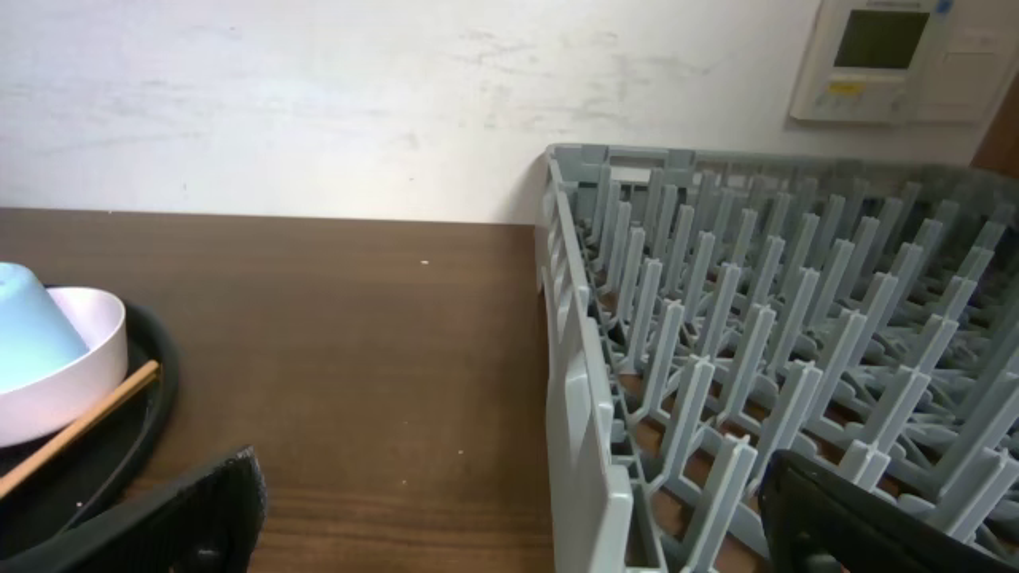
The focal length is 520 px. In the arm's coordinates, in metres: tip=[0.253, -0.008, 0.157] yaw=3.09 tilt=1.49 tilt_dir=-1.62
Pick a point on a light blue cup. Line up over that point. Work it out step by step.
Light blue cup: pixel (40, 341)
Where the gripper would land: below the image
Gap right in the image ≈ -0.274 m
Gap up in the image ≈ 0.180 m
Image right, in the arm's axes = (cos(yaw), sin(yaw)) = (cos(3.09), sin(3.09)) = (-0.999, 0.052)
Image up, in the arm's axes = (-sin(yaw), cos(yaw)) = (-0.052, -0.999)
Move = gap right × image right + gap up × image up = -0.274 × (-0.999, 0.052) + 0.180 × (-0.052, -0.999) = (0.264, -0.194) m
New position = tip + move = (0.253, -0.008) + (0.264, -0.194) = (0.517, -0.202) m
Distance to move = √(0.264² + (-0.194)²) = 0.328 m
Lined up before the move (within 0.02 m)? 0.328 ≥ 0.02, so no
